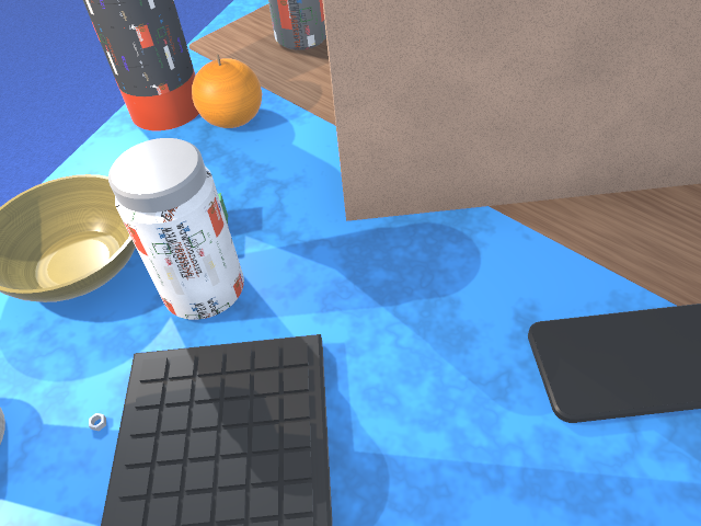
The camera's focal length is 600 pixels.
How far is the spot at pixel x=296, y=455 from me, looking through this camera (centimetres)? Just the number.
35.0
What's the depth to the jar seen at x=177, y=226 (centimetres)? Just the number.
36.6
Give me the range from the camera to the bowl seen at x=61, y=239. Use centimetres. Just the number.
50.2
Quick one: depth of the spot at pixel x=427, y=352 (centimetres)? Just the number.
41.0
